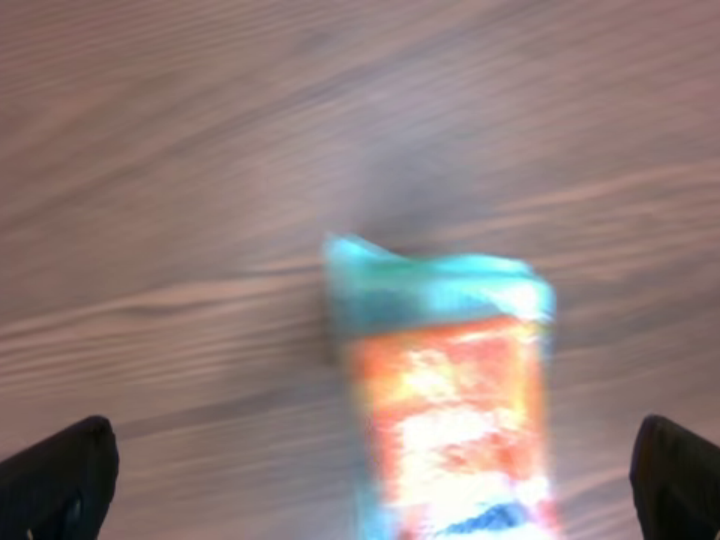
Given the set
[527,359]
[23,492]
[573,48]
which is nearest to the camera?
[23,492]

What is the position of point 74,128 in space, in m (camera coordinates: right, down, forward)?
(-0.164, -0.081, 0.280)

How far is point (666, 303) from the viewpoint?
27.5cm

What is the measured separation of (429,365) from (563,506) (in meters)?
0.20

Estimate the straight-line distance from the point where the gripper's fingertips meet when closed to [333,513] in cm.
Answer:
22.2

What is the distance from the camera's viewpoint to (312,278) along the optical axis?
0.28m

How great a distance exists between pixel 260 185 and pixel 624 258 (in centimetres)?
21.2

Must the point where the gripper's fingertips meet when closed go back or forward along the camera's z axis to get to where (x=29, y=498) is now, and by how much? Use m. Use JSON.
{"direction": "back", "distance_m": 0.022}

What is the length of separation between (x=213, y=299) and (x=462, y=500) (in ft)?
0.61

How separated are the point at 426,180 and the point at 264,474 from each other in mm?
196

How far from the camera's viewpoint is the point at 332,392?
0.28 m

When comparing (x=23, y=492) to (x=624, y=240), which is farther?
(x=624, y=240)

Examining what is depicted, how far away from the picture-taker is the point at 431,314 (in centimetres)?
16.5

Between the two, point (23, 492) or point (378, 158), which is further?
point (378, 158)

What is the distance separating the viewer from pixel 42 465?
0.250 feet

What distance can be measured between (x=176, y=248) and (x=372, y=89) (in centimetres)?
14.4

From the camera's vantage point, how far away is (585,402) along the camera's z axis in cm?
27.9

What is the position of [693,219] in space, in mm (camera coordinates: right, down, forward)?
(190, -29, 272)

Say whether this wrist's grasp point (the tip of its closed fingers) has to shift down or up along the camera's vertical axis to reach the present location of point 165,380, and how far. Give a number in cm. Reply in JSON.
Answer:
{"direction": "down", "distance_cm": 3.1}

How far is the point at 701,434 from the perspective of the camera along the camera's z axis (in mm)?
279

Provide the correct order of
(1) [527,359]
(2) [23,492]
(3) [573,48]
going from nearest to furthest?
1. (2) [23,492]
2. (1) [527,359]
3. (3) [573,48]

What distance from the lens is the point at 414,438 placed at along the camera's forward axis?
0.15m

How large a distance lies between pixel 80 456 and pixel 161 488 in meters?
0.24

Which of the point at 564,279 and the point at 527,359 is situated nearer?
the point at 527,359

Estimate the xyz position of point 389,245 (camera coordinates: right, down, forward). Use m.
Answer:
(0.017, -0.014, 0.278)

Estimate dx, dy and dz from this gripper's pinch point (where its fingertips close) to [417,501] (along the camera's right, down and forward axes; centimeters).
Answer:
(1.7, 3.8, 5.5)

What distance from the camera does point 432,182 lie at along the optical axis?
27.6 cm
